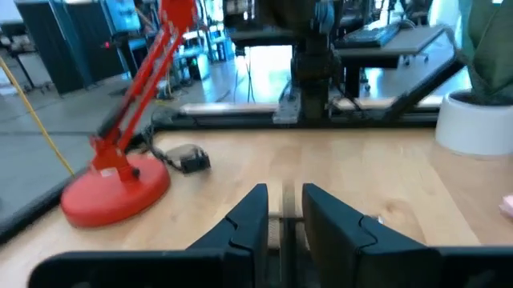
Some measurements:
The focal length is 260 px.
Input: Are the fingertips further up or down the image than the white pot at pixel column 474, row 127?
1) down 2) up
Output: 1)
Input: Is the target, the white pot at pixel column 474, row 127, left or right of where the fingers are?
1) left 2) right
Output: 2)
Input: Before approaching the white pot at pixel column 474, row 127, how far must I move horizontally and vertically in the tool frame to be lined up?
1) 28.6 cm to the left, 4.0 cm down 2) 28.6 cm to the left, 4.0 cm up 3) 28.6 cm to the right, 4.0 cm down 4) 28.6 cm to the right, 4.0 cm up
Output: 3)
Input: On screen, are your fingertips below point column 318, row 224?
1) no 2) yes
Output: 1)
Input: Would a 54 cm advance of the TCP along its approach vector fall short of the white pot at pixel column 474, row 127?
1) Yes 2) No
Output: 2)
